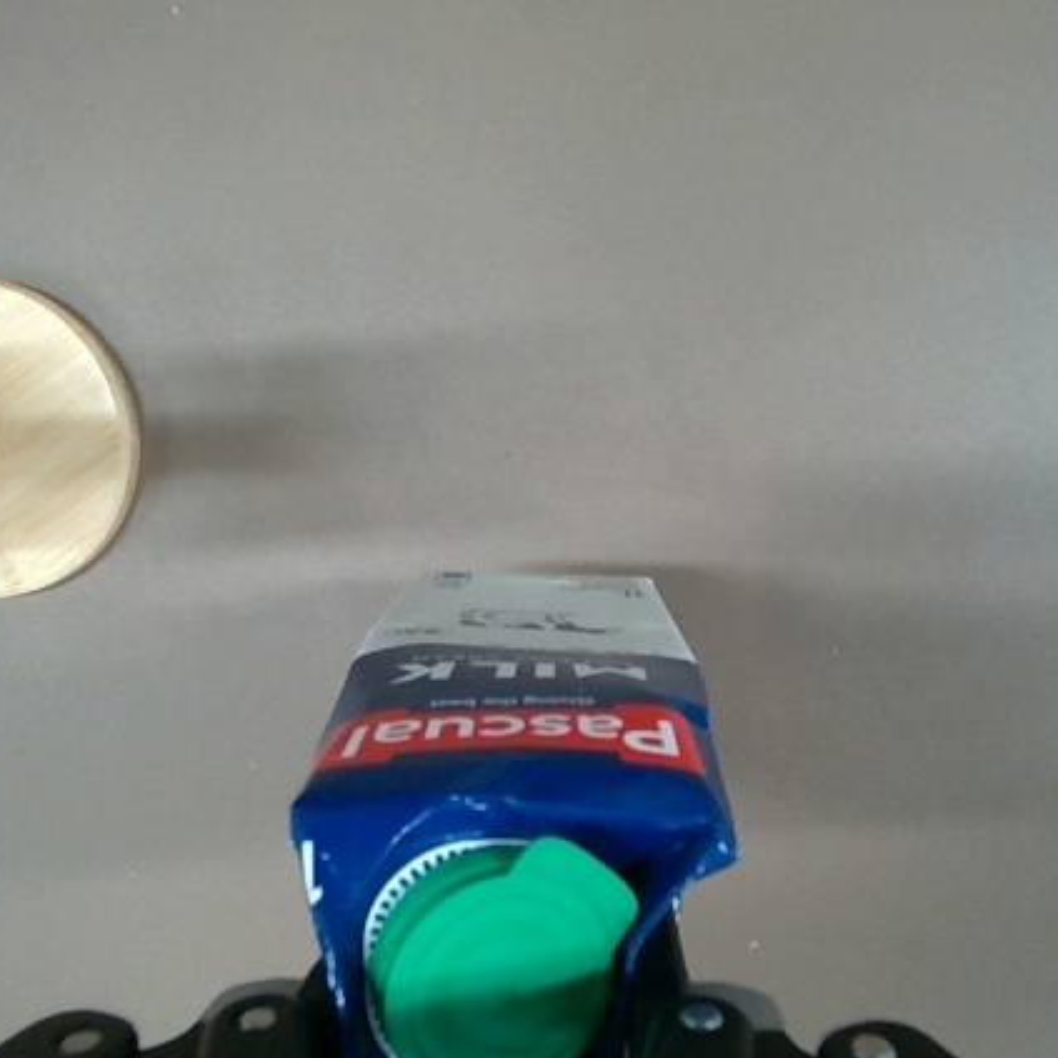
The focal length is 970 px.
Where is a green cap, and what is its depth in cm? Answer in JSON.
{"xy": [491, 969], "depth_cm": 11.7}
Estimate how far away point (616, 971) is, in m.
0.122
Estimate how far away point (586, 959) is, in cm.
11.9
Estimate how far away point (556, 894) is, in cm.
11.8
